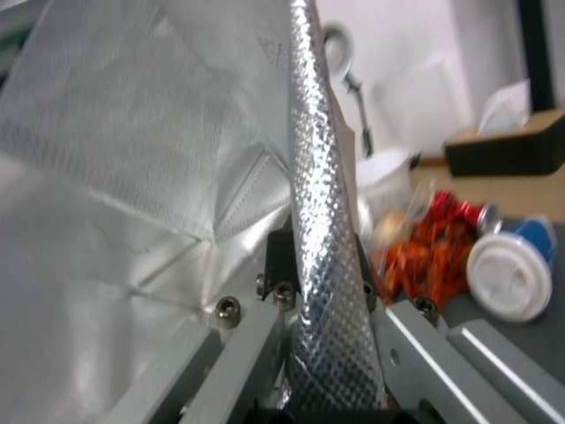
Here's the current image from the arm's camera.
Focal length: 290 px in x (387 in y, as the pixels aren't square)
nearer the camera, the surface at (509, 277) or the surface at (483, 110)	the surface at (509, 277)
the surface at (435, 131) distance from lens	0.812 m
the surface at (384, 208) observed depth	0.702 m
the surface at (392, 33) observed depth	0.850 m
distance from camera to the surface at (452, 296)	0.439 m
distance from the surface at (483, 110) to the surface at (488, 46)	0.125 m
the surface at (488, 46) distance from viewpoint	0.759 m
